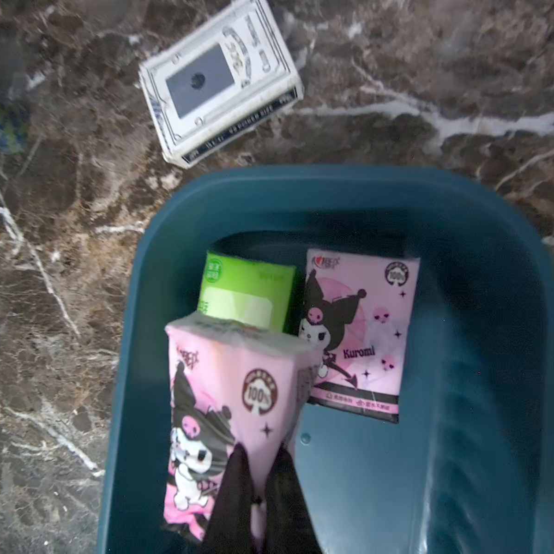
On a mirror-reversed display of this view, which side of the green pack at (245, 289) would the pink pack at (359, 289) show up on, left or right?
a. right
b. left
Answer: b. left
Counting the green pack at (245, 289) and the pink pack at (359, 289), how many lie further right in the image than the pink pack at (359, 289): none or one?
a. one
b. none
Answer: b. none
